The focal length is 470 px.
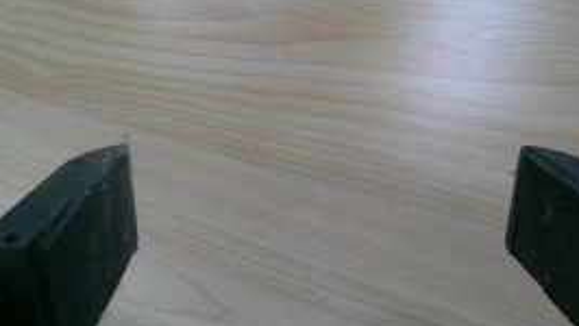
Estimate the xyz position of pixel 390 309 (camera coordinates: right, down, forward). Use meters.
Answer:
(0.026, 0.038, 0.124)

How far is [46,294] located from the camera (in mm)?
65

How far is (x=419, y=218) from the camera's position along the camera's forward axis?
14.2 cm

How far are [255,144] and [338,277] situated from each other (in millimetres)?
54

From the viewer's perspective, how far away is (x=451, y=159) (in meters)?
0.157

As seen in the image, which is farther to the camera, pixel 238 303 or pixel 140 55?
pixel 140 55

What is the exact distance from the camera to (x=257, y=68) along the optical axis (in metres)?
0.186

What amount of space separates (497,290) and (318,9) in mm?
141

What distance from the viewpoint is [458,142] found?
0.162 meters

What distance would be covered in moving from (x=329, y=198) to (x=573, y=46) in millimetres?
134

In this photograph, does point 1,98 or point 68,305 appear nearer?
point 68,305

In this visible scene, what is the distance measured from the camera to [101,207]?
8.3 centimetres

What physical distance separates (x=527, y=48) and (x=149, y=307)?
17.7 cm

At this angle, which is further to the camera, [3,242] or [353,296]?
[353,296]

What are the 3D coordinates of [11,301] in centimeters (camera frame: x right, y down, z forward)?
(-3.8, 1.9, 6.4)

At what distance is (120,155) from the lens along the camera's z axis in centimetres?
9.1

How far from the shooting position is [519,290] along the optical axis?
12.8cm

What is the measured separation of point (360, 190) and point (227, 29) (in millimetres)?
98

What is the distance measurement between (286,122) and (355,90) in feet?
0.105

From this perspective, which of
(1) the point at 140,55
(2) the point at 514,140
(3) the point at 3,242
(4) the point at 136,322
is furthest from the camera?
(1) the point at 140,55

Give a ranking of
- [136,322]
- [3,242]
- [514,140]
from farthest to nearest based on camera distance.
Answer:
[514,140], [136,322], [3,242]

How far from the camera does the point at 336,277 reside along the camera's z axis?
0.129 metres

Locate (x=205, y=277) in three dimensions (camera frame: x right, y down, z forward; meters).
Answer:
(-0.023, 0.031, 0.128)
